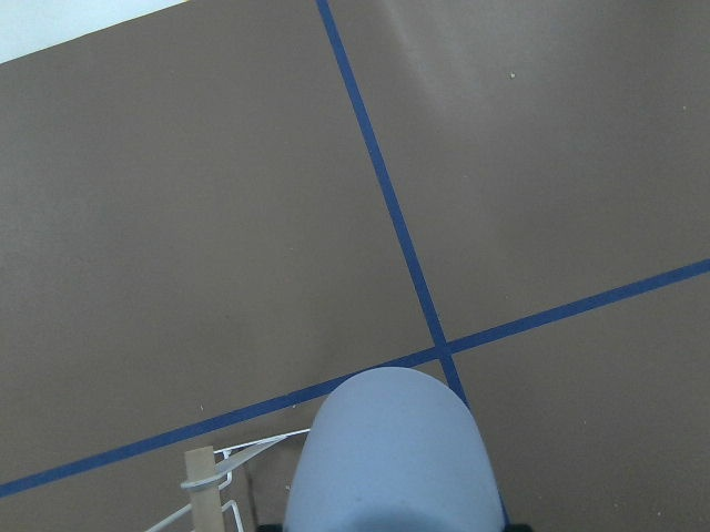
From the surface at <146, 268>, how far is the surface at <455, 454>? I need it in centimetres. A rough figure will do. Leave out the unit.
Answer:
37
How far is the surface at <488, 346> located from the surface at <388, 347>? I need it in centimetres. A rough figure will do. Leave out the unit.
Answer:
8
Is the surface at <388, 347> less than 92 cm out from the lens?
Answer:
yes
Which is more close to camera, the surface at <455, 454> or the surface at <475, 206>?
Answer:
surface at <455, 454>
